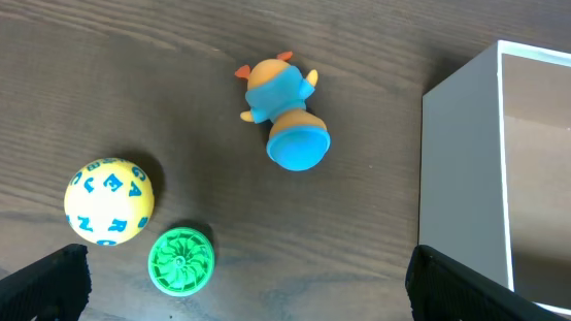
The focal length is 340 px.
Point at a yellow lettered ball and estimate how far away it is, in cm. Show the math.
Pixel: (109, 195)
Edge pixels: (77, 233), (141, 169)
Apparent size = √((141 - 77)² + (233 - 169)²) = 91 px
Real size ≈ 6.3 cm
Distance = focal length × real size / apparent size = 340 × 6.3 / 91 = 23.5 cm
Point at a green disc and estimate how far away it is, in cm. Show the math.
Pixel: (180, 261)
Edge pixels: (181, 227), (181, 295)
Apparent size = 295 - 227 = 68 px
Real size ≈ 5.1 cm
Distance = focal length × real size / apparent size = 340 × 5.1 / 68 = 25.5 cm
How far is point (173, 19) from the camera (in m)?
0.352
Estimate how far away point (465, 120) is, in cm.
27.0
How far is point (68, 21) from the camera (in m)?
0.343
